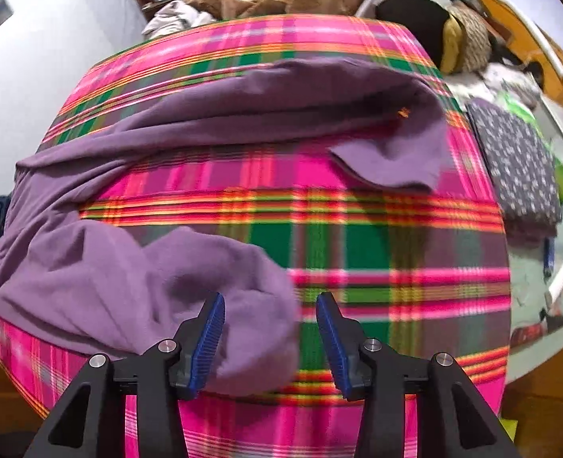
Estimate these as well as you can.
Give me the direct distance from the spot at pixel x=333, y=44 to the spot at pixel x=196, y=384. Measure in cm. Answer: 36.3 centimetres
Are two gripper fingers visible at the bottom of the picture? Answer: Yes, two are visible.
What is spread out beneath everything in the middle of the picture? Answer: It is a brightly coloured plaid cloth.
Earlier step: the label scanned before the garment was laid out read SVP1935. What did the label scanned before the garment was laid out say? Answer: The scanned label said SVP1935.
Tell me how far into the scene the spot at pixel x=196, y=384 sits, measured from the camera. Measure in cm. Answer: 6.0 centimetres
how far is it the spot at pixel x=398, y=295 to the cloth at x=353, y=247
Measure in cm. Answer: 4.3 centimetres
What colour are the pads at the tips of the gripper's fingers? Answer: The pads at the gripper's fingertips are blue.
